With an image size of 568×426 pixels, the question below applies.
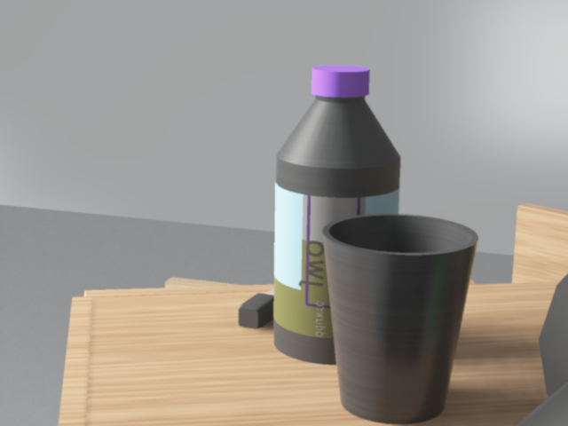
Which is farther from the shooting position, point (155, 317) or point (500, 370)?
point (155, 317)

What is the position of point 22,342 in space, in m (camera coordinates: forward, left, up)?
(4.006, 0.981, -0.484)

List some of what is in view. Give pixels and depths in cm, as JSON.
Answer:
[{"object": "plug", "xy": [256, 311], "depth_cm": 60.7}, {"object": "cup", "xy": [397, 311], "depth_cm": 47.4}]

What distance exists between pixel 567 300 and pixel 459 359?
7.55 inches

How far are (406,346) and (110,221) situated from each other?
5347 mm

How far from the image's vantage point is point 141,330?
60.8cm

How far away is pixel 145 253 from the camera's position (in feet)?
16.939

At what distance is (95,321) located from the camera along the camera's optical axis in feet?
2.038

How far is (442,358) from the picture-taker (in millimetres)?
491

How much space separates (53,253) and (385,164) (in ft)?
15.553

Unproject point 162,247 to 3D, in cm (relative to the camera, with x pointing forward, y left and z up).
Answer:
(527.2, 59.8, -16.9)

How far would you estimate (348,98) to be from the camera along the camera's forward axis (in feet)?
1.801

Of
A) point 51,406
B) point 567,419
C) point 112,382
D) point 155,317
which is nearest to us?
point 567,419

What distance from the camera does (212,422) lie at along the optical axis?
19.43 inches

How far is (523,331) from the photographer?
617mm

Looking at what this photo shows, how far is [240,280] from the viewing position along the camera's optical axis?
4.770 meters

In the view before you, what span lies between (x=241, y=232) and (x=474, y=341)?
496.3cm

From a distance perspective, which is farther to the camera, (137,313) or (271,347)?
(137,313)
